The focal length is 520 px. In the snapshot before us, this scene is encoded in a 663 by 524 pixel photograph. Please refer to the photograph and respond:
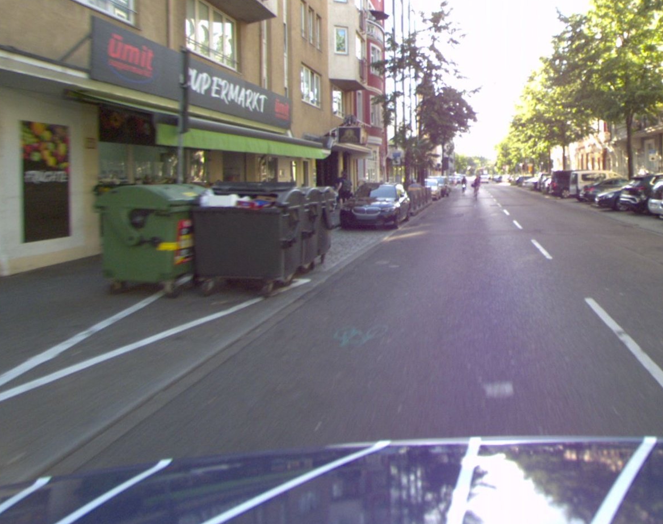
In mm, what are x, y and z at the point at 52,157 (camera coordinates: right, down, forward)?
(-4598, -1933, 10543)

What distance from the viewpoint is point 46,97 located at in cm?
967

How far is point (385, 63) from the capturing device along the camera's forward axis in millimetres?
30864

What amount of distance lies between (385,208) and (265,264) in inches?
362

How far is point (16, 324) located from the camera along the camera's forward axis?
733 centimetres

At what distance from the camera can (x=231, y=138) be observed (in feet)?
37.6

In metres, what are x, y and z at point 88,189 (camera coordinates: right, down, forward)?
(-4.36, -1.49, 11.44)

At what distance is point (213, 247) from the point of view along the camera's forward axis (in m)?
7.46

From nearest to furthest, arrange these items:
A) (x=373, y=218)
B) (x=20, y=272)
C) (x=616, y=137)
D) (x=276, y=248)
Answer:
(x=276, y=248) → (x=20, y=272) → (x=373, y=218) → (x=616, y=137)

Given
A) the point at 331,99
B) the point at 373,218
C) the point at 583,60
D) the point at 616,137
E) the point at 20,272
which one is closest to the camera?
the point at 20,272

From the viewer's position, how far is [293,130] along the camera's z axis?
21.5 meters

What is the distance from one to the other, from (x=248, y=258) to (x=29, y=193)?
480 centimetres

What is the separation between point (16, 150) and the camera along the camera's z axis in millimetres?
9889

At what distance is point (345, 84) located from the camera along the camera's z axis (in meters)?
27.6

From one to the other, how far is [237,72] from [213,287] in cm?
1137

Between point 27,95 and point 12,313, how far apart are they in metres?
3.63

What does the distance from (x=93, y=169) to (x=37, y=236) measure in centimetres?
172

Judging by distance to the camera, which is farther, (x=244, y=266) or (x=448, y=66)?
(x=448, y=66)

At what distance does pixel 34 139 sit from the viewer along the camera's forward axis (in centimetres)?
1019

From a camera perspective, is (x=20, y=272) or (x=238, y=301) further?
(x=20, y=272)

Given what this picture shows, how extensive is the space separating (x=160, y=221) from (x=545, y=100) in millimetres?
37323

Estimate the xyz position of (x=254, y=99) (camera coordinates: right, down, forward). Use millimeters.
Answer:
(-1979, -4526, 14910)

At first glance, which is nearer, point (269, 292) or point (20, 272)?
point (269, 292)
